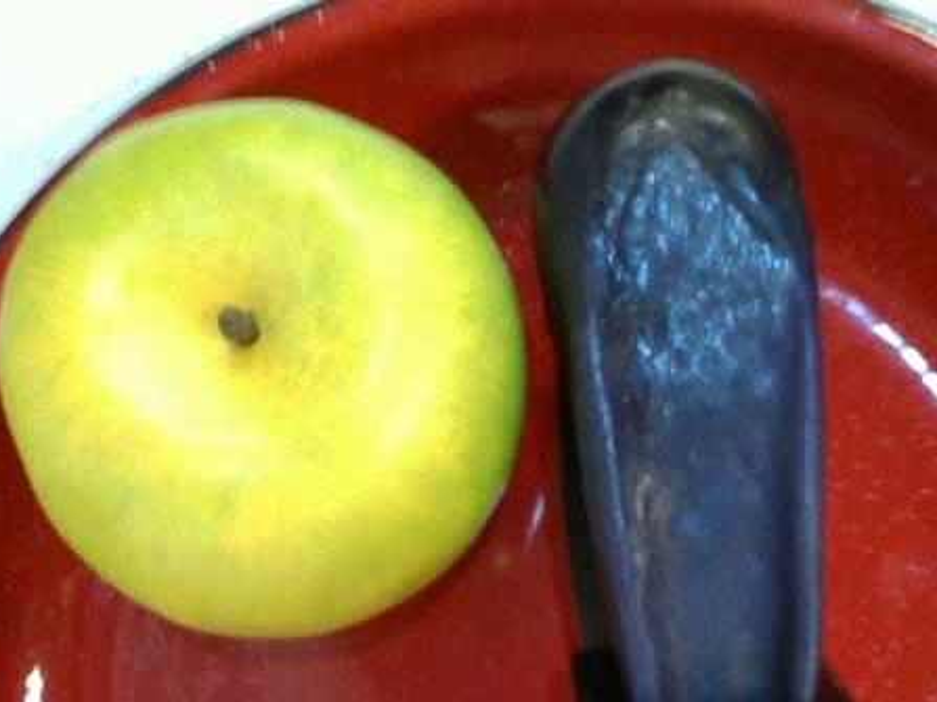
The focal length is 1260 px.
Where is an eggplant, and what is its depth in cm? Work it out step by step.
Location: (676, 246)
Edge pixels: (580, 507), (819, 481)
Size in pixels = sqrt((819 - 580)^2 + (507 - 481)^2) = 240 px
Real size ≈ 3.0 cm
Distance from the camera = focal length * real size / size in pixels = 1260 * 3.0 / 240 = 15.8 cm
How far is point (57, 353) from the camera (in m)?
0.177
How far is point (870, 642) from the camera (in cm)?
23.2
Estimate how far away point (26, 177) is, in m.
0.259
